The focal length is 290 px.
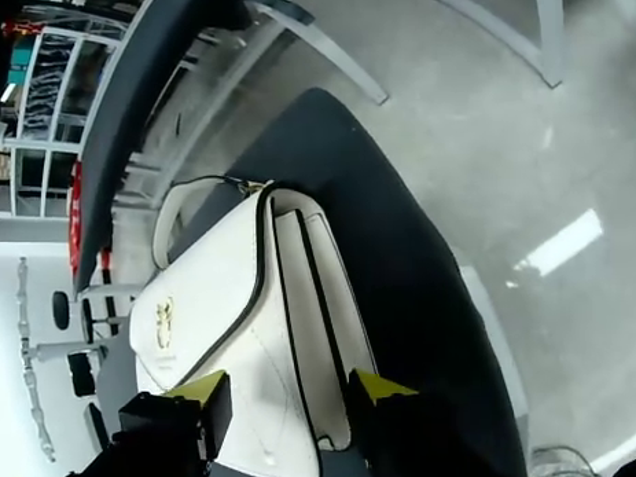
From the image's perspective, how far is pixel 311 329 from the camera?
0.113 metres

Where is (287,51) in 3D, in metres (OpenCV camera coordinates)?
(-0.133, -1.005, 1.320)

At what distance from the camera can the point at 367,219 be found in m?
0.149

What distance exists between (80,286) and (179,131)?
1.450 metres

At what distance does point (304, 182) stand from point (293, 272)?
0.076 m

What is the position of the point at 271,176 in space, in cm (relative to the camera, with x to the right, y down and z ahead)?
(-3.2, -4.3, 19.8)

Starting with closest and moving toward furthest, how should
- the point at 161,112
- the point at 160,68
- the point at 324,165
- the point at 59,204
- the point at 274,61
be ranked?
1. the point at 324,165
2. the point at 160,68
3. the point at 274,61
4. the point at 161,112
5. the point at 59,204

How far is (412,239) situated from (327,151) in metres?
0.074

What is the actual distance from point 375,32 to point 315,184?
3.983ft

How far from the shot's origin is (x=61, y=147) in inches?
73.09

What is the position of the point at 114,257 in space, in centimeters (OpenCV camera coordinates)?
(-254.8, 19.5, 301.3)

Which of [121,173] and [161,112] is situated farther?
[161,112]

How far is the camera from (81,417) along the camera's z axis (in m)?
1.837

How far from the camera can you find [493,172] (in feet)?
2.365

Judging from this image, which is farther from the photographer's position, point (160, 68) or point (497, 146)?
point (497, 146)

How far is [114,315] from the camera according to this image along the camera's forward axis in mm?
3025

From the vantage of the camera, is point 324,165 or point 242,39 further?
point 242,39

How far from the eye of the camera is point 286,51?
52.15 inches

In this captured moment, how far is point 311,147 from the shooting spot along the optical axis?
0.579 ft

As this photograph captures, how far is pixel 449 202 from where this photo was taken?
2.638ft

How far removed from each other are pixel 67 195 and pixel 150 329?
4.005 m

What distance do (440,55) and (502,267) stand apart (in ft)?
2.418

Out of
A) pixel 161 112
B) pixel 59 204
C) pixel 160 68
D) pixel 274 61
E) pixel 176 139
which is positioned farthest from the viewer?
pixel 59 204
